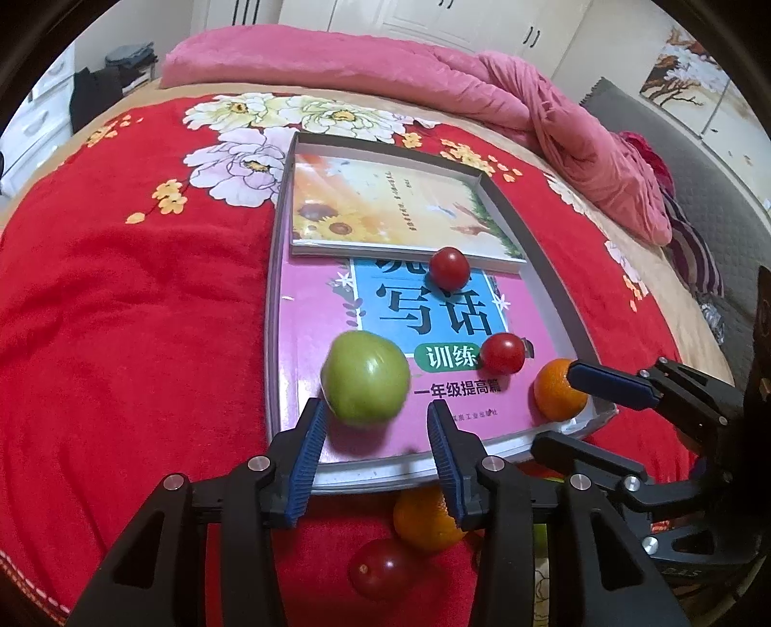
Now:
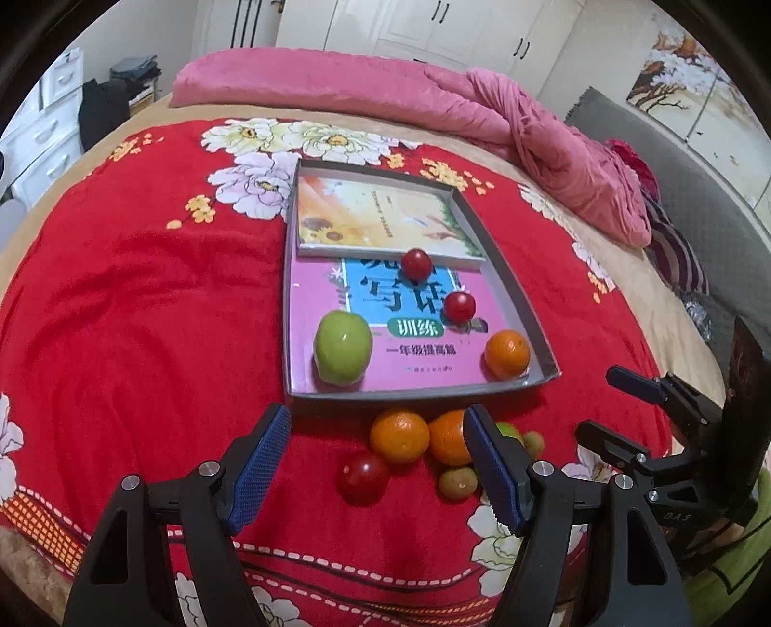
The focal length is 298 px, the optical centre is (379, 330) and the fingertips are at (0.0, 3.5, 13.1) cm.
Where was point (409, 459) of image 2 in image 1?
[446, 545]
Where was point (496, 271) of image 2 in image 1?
[539, 277]
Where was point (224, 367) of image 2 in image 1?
[188, 421]
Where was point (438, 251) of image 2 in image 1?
[472, 250]
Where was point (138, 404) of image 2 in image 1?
[88, 467]
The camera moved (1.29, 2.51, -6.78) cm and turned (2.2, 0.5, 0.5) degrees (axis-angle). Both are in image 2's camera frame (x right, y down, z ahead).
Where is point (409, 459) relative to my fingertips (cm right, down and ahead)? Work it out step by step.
In image 1: (446, 545)
Lens distortion: too large to triangulate
Estimated depth ~ 17.5 cm
Right of the camera ~ 1.9 cm
Down from the camera ~ 8.1 cm
From the fingertips = (right, down, depth) - fingertips = (1.9, 8.1, 17.5) - (0.0, 3.5, 13.1) = (1.9, 4.6, 4.4) cm
Between the fingers? no
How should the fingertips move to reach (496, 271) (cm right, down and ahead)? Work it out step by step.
In image 1: (539, 277)
Lens distortion: too large to triangulate
Estimated depth ~ 31.4 cm
Right of the camera ~ 13.2 cm
Down from the camera ~ -6.6 cm
From the fingertips = (right, down, depth) - fingertips = (13.2, -6.6, 31.4) - (0.0, 3.5, 13.1) = (13.2, -10.1, 18.3) cm
Between the fingers? no
